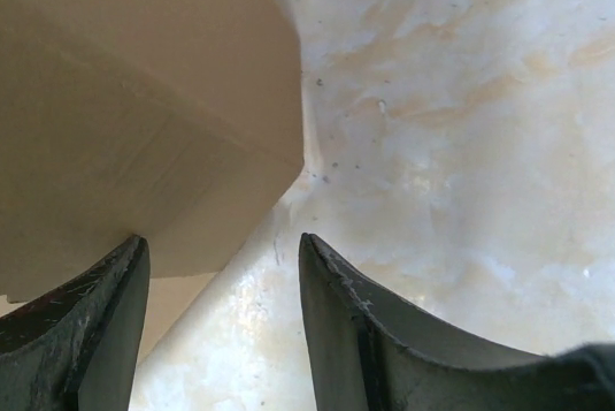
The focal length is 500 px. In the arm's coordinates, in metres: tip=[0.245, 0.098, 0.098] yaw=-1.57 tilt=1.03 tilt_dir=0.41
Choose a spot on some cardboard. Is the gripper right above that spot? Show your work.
Cardboard: pixel (52, 111)
Spot straight below the gripper: (330, 227)
Offset right in the image: about -0.008 m
Offset up in the image: about 0.033 m
Image right, in the arm's axes = (cos(yaw), sin(yaw)) = (cos(-1.57), sin(-1.57)) = (0.001, -1.000)
Image up, in the arm's axes = (-sin(yaw), cos(yaw)) = (1.000, 0.001)
Move = offset right * image right + offset up * image up = -0.008 * (0.001, -1.000) + 0.033 * (1.000, 0.001) = (0.033, 0.008) m
Target = tip + move = (0.245, 0.098) + (0.033, 0.008) = (0.278, 0.106) m
Distance to move = sqrt(0.033^2 + 0.008^2) = 0.034 m
Lined up (within 0.02 m)? 0.034 >= 0.02, so no
